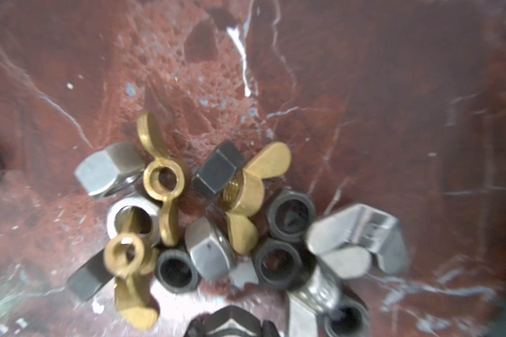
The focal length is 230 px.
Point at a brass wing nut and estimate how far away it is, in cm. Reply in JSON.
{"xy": [151, 136], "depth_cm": 8.7}
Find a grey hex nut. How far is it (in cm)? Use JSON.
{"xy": [224, 161], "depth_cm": 8.5}
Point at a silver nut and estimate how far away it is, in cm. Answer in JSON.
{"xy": [108, 171], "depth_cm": 8.3}
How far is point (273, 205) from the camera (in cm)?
9.6
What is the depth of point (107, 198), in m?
0.108
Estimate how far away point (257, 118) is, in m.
0.102
